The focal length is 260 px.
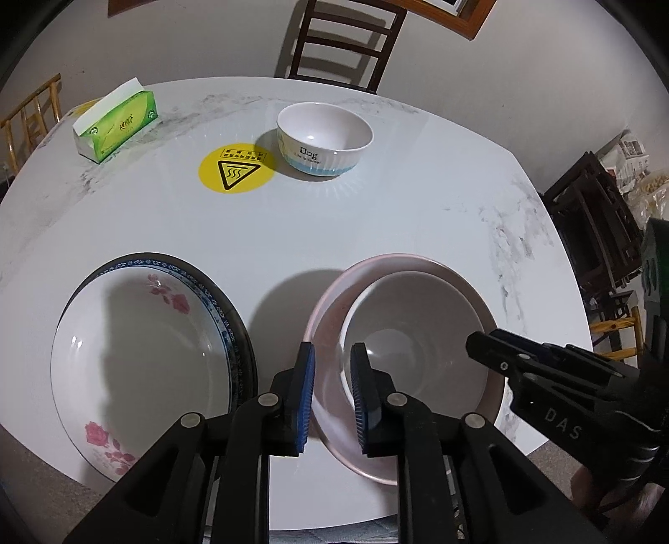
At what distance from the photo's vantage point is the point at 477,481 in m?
0.04

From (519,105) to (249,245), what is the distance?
5.238ft

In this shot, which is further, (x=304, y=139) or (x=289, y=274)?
(x=304, y=139)

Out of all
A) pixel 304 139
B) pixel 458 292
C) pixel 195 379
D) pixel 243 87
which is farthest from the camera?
pixel 243 87

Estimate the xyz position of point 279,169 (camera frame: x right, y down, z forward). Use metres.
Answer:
(-0.066, -0.140, 0.287)

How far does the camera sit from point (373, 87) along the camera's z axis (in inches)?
30.88

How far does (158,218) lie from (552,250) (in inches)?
26.74

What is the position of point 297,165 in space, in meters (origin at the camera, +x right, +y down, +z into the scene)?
(-0.039, -0.131, 0.262)

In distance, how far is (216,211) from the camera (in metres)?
0.24

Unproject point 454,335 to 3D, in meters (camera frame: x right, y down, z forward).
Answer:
(0.079, 0.033, 0.154)

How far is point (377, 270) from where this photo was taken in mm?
141

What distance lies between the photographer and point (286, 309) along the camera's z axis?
0.22m

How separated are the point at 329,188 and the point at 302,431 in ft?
0.90

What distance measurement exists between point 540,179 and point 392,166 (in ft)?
6.39

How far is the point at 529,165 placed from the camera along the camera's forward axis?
1272 millimetres

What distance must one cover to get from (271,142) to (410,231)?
0.22m

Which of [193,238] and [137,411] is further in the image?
[193,238]

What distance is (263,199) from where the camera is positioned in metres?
0.26

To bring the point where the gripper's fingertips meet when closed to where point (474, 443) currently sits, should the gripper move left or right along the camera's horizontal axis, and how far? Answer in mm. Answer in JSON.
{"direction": "right", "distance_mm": 39}

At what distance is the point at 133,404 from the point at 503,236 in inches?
20.36

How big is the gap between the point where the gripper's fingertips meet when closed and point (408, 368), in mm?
68

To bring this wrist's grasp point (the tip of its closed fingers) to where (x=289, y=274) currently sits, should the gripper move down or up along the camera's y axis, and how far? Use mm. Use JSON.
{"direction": "up", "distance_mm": 44}

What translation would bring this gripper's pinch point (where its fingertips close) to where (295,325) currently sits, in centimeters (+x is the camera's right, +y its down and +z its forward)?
(-3.2, 0.0, 8.5)

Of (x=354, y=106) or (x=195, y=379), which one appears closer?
(x=195, y=379)

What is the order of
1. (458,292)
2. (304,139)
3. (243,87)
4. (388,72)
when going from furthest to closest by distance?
(388,72) → (243,87) → (304,139) → (458,292)

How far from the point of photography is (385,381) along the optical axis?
3.50 inches

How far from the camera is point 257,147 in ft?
0.97
